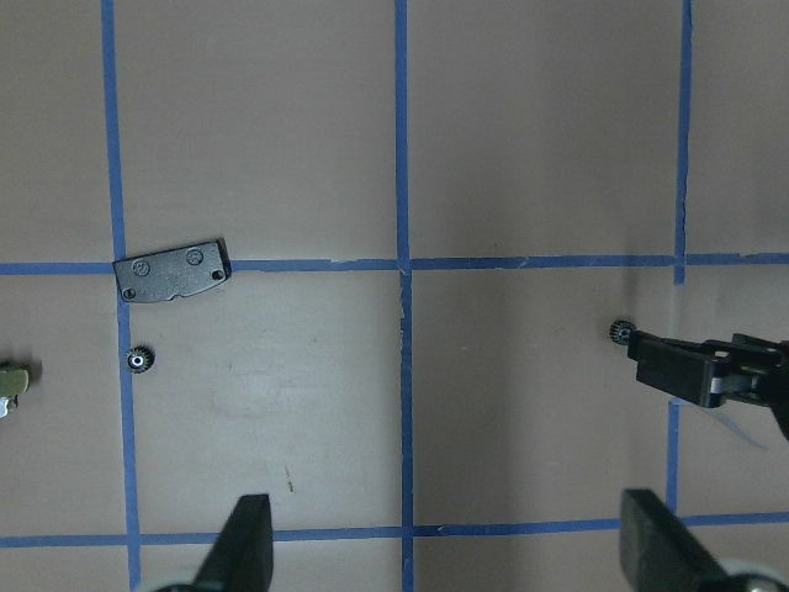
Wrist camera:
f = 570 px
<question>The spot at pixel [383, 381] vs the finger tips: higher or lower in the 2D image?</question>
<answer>higher</answer>
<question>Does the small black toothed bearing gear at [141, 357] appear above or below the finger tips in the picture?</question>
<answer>above</answer>
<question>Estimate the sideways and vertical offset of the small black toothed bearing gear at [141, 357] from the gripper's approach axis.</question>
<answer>231 millimetres to the left and 28 millimetres down</answer>
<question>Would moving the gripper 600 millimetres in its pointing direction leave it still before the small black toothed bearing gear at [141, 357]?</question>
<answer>no</answer>
